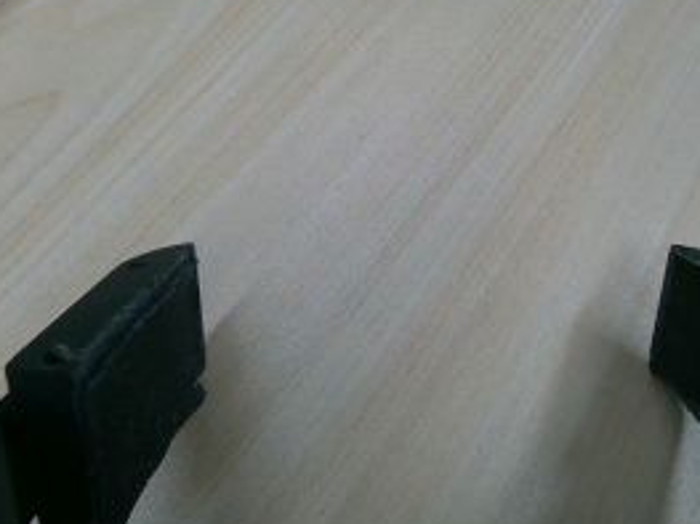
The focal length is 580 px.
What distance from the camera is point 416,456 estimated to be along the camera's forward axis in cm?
9.7

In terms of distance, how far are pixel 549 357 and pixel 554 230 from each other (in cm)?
2.7

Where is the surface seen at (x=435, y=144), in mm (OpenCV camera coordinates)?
(19, -25, 124)

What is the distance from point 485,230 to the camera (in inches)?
4.50

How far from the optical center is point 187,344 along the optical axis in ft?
0.276

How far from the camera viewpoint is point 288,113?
0.129 m

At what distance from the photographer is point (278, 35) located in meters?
0.140

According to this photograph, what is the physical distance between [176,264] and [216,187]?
4.2cm

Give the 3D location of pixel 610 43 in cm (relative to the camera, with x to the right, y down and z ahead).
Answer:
(6.3, -5.3, 13.4)

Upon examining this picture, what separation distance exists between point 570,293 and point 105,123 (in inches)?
4.15

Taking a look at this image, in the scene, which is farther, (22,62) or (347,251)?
(22,62)

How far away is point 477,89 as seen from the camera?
0.426ft

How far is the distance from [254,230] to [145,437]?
0.052 metres

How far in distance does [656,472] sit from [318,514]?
0.056m

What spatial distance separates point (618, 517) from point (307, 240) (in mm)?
72

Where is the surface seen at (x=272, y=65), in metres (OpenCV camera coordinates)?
(-0.018, -0.046, 0.136)

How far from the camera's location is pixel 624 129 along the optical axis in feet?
0.405

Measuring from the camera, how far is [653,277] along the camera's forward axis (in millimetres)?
108

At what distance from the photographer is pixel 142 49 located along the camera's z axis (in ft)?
0.458

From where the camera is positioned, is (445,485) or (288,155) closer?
(445,485)

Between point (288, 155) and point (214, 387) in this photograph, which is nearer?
point (214, 387)
